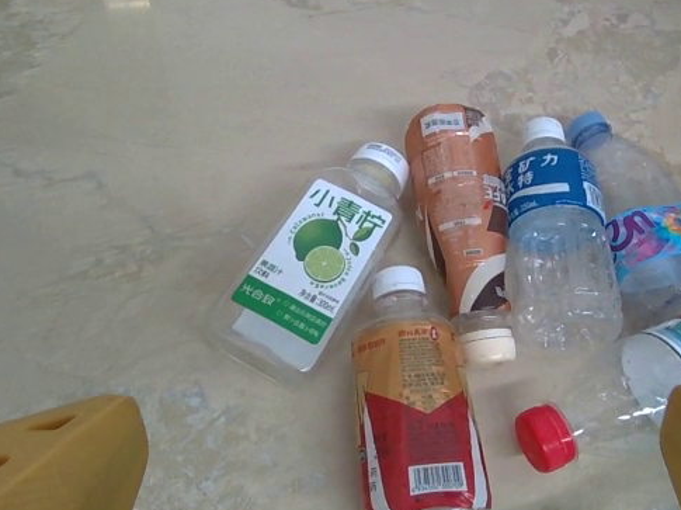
[request] Suppose each object is pasted where the other one was. Is the red-labelled bottle @ x=417, y=420 now to the right or left of the loose red cap @ x=546, y=437?
[reply] right
[request] Would a gripper moving from the loose red cap @ x=546, y=437 to the red-labelled bottle @ x=417, y=420 need to go leftward in the frame?
[reply] yes
